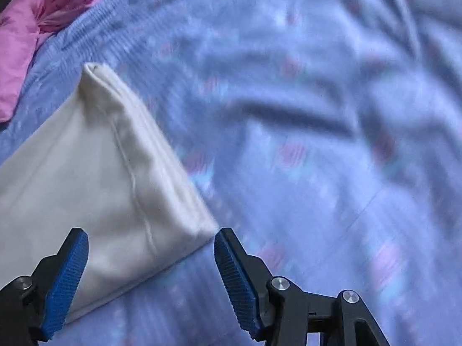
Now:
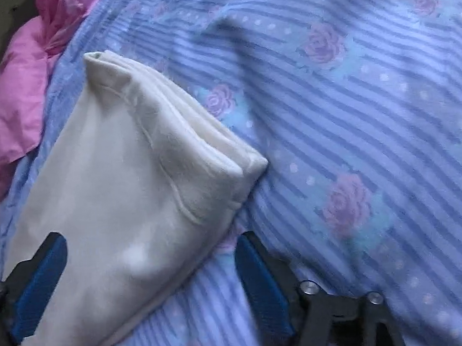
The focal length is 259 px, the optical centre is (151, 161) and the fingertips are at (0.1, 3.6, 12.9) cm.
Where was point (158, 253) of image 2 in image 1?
[120, 266]
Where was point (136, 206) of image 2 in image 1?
[105, 225]
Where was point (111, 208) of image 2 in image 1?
[77, 217]
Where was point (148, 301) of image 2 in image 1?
[99, 299]
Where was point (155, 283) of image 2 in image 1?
[112, 287]
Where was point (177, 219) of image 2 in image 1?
[143, 247]
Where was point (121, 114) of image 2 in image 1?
[105, 136]
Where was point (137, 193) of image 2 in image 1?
[108, 215]
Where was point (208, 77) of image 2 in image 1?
[189, 141]
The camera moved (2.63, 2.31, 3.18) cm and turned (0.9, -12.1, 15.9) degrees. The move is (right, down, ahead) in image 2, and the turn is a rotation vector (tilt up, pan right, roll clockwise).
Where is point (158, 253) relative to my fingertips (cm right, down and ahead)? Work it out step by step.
Match in image 1: (120, 266)
Lens distortion: small
With the camera's turn undone = (120, 266) rotated by (-0.9, 12.1, -15.9) degrees = (205, 269)
Parallax in x = 205 - 158 = 47 px
Pixels from centre = 205 - 151 = 54 px
Depth = (focal length * move right - pixels from centre * move ahead) / parallax = (259 * 2.63 - 54 * 3.18) / 47 = (681.17 - 171.72) / 47 = 509.45 / 47 = 10.8 cm
Right of the camera ≈ 0.3 cm
Down from the camera ≈ 4.0 cm
From the fingertips = (right, down, depth) - fingertips = (0.3, 4.0, 10.8) - (0.1, 3.6, 12.9) = (0.2, 0.4, -2.1) cm
Between the fingers? yes
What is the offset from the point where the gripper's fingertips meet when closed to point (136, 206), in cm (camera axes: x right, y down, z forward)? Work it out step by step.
Match in image 1: (105, 225)
Lens distortion: small
With the camera's turn undone = (105, 225) rotated by (-0.9, 12.1, -15.9) degrees = (179, 231)
Parallax in x = 179 - 136 = 43 px
Pixels from centre = 179 - 151 = 28 px
Depth = (focal length * move right - pixels from centre * move ahead) / parallax = (259 * 2.63 - 28 * 3.18) / 43 = (681.17 - 89.04) / 43 = 592.13 / 43 = 13.8 cm
Right of the camera = (x - centre x) * depth / focal length = (136 - 151) * 13.8 / 259 = -0.8 cm
Down from the camera = (y - centre y) * depth / focal length = (206 - 161) * 13.8 / 259 = 2.4 cm
From the fingertips = (right, down, depth) - fingertips = (-0.8, 2.4, 13.8) - (0.1, 3.6, 12.9) = (-0.9, -1.2, 0.9) cm
Between the fingers? maybe
